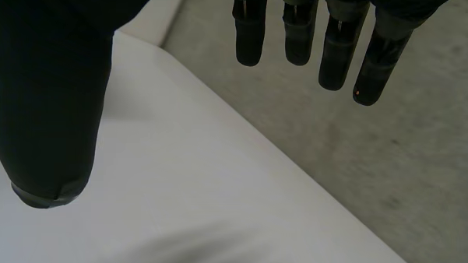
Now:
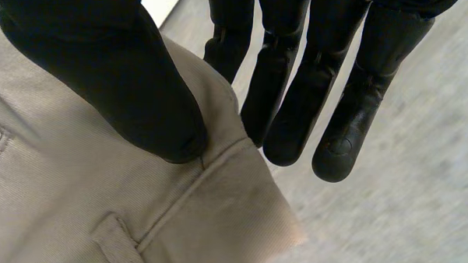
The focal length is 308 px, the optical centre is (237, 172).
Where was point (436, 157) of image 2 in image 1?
out of view
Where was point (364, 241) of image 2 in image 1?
[453, 153]
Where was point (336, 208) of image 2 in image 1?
[414, 127]
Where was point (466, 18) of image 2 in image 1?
out of view
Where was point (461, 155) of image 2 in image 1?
out of view
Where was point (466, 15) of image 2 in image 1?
out of view
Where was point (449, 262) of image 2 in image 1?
out of view
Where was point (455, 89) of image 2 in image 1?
out of view
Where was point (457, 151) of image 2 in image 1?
out of view
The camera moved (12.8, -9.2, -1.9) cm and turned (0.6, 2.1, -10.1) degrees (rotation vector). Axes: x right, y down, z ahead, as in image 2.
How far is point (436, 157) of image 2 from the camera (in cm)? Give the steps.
In image 1: out of view, so can't triangulate
Depth ≈ 53.0 cm
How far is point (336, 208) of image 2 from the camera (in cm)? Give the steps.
In image 1: (414, 127)
Lens distortion: small
Without the rotation = (414, 127) rotated by (-0.6, -2.1, 10.1) degrees = (404, 161)
Shift in x = 404 − 336 = 68 px
Pixels from centre = 404 − 237 = 167 px
Depth = (focal length × move right − pixels from centre × move ahead) ÷ shift = (308 × 12.8 − 167 × (-1.9)) ÷ 68 = (3942.4 − (-317.3)) ÷ 68 = 4259.7 ÷ 68 = 62.6 cm
